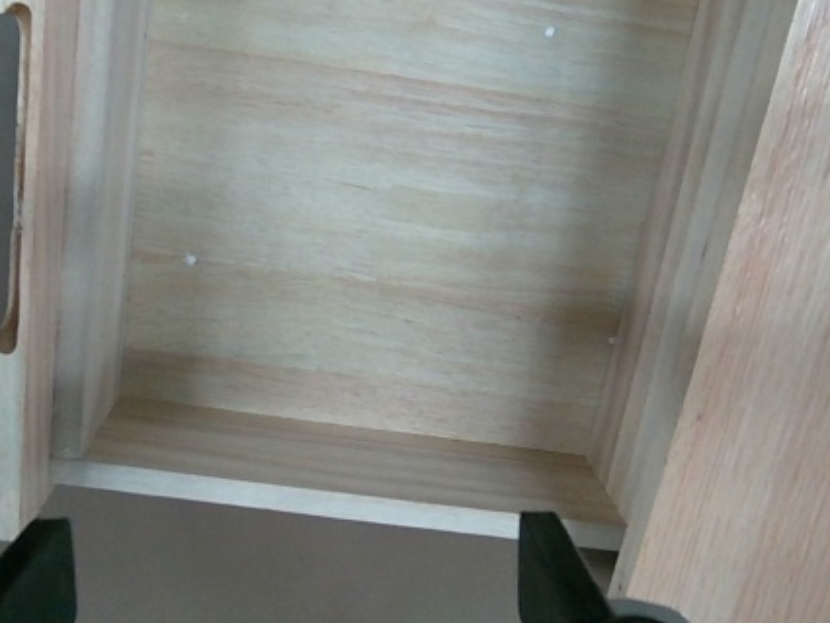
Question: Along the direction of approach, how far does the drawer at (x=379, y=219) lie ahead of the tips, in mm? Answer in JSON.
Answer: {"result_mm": 231}

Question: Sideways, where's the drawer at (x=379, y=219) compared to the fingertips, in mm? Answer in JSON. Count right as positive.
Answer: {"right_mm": 30}

